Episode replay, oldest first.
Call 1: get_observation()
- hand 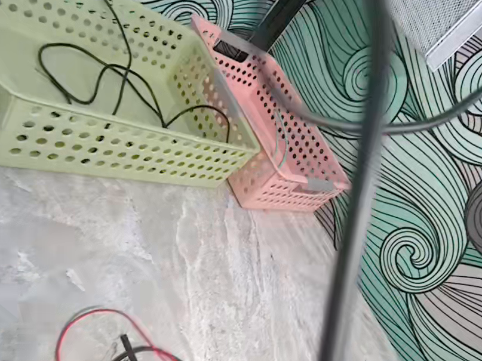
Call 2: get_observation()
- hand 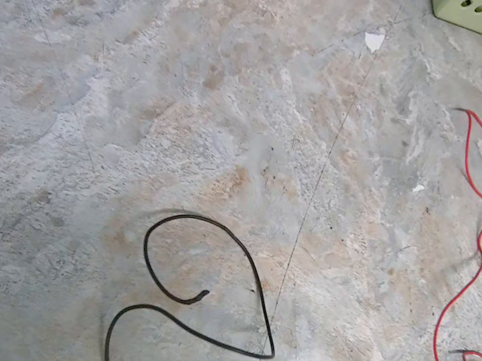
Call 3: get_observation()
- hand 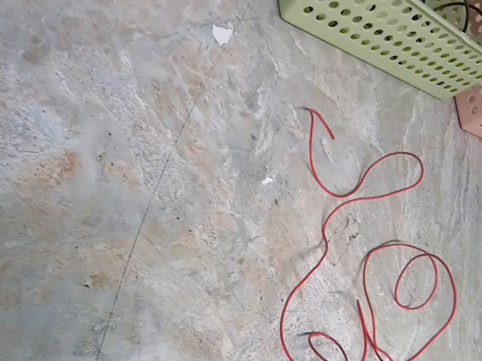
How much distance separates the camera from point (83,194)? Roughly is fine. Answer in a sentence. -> Point (83,194) lies at roughly 9 inches from the camera.
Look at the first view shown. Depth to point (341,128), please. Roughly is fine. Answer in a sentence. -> As far as I can tell, point (341,128) is 30 inches from the camera.
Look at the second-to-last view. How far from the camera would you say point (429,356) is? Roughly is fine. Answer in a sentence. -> The camera is separated from point (429,356) by 10 inches.
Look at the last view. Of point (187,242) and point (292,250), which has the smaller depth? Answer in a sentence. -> Checking point (187,242) against point (292,250), the one with less depth is point (187,242).
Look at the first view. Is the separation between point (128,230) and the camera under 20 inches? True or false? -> True.
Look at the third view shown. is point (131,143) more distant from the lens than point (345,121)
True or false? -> False.
